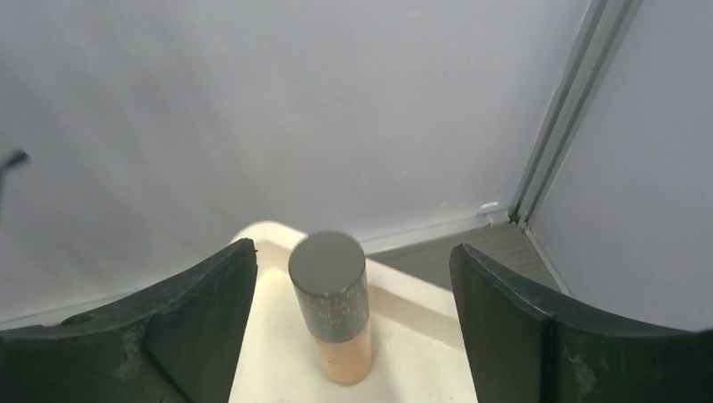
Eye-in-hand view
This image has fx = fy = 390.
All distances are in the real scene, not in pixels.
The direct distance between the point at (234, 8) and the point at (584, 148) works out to 41.8 centimeters.
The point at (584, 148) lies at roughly 46.9 centimeters from the camera.
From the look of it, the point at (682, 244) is 36.3 centimeters from the camera.
